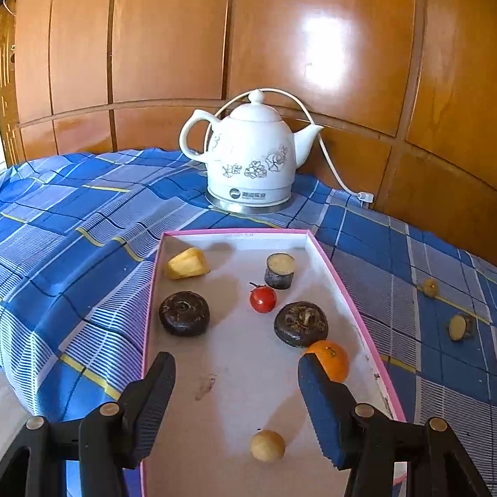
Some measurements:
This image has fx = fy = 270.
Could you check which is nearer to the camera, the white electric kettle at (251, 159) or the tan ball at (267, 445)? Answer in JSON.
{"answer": "tan ball"}
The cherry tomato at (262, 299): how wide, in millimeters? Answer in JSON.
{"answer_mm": 26}
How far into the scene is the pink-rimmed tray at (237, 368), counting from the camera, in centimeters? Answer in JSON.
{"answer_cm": 21.7}
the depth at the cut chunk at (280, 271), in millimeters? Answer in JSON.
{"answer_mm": 277}
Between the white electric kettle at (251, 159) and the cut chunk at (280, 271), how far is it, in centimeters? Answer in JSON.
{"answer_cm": 18.9}
